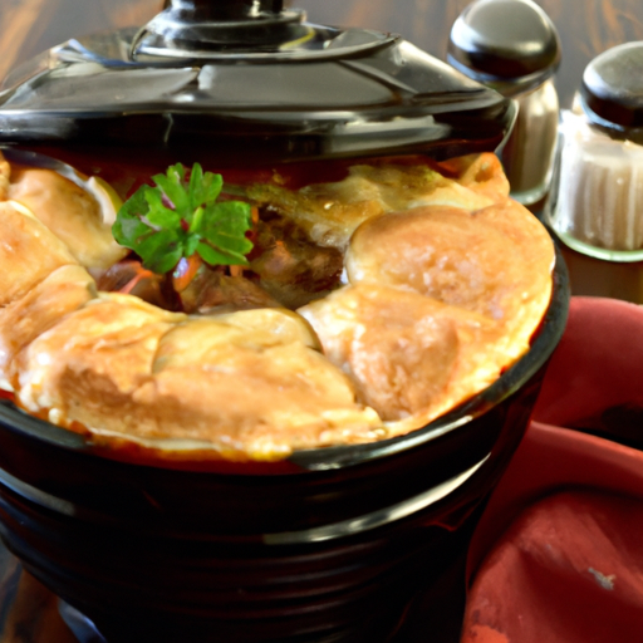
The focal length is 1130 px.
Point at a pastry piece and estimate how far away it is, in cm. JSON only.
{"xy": [190, 379], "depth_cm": 28.4}
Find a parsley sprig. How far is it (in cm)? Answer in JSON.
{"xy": [183, 221], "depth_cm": 31.2}
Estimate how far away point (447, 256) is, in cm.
32.2
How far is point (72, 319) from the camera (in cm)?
30.0
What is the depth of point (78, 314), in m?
0.301
